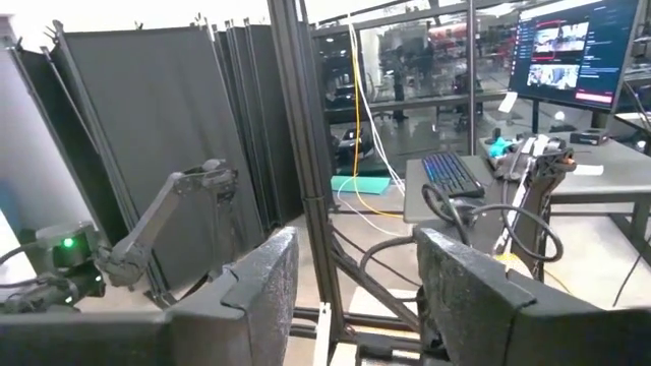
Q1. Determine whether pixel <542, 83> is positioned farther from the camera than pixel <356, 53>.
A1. no

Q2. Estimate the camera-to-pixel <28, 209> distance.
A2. 2.98 meters

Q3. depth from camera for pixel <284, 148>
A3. 2.87 meters

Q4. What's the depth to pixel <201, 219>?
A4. 2.43 meters

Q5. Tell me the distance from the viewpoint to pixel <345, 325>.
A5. 0.73 meters

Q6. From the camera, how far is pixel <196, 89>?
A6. 2.20 meters

